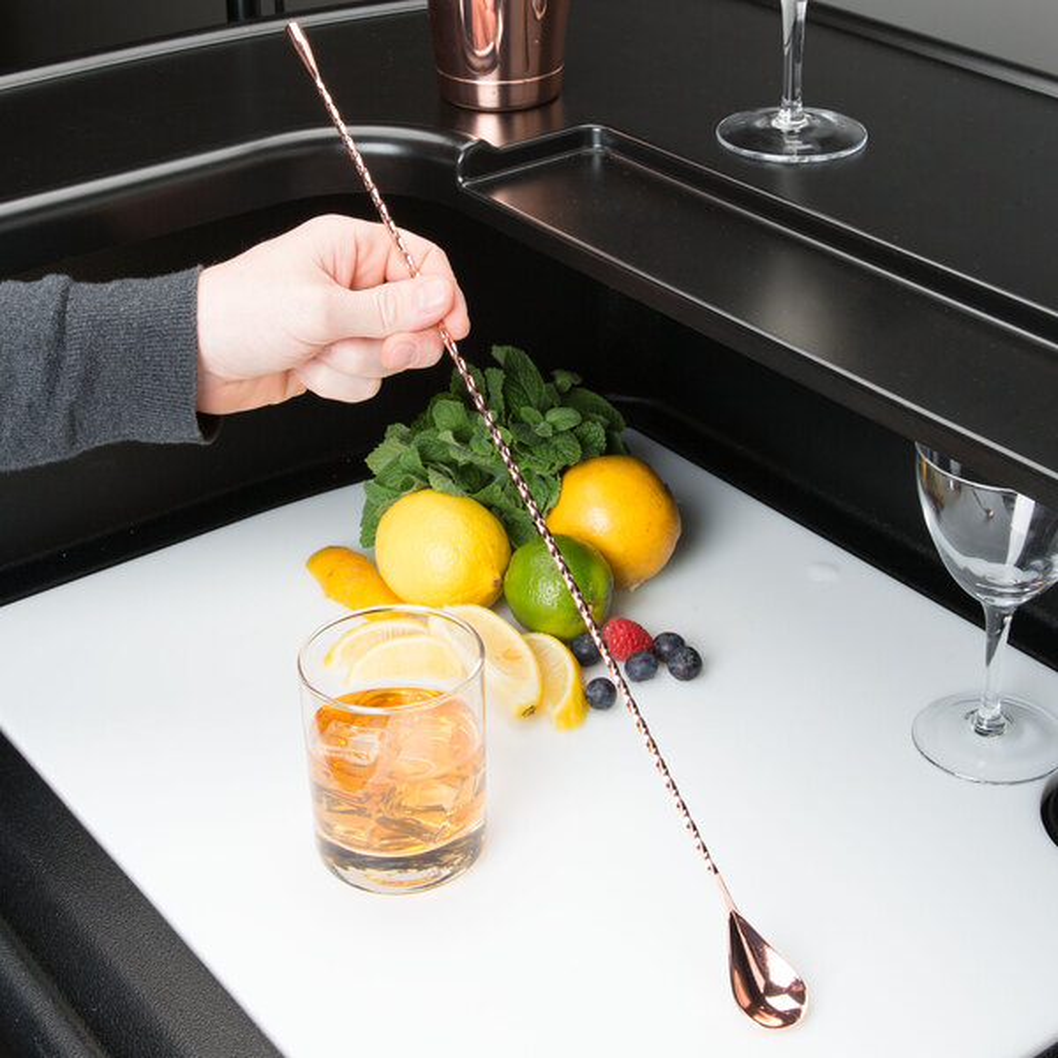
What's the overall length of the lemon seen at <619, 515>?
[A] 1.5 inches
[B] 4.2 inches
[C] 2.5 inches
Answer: C
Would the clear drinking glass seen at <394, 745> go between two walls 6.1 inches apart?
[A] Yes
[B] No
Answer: A
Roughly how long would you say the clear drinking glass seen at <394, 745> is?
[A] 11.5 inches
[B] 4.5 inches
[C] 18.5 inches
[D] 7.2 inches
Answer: B
